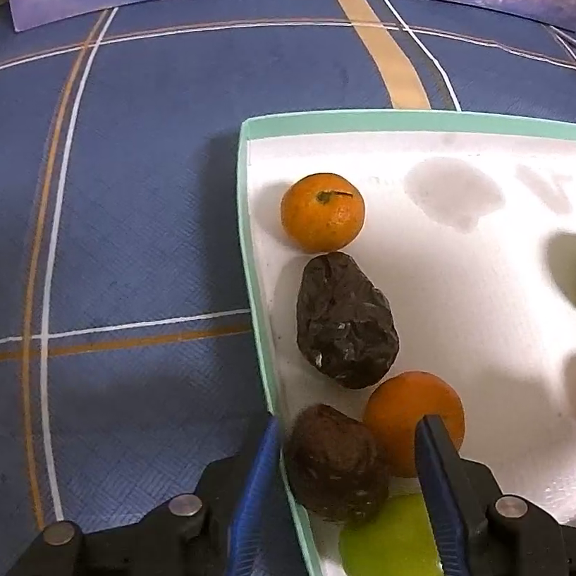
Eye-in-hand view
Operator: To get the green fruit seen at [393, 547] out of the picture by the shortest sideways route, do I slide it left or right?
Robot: right
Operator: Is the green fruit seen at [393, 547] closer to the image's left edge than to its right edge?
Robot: no
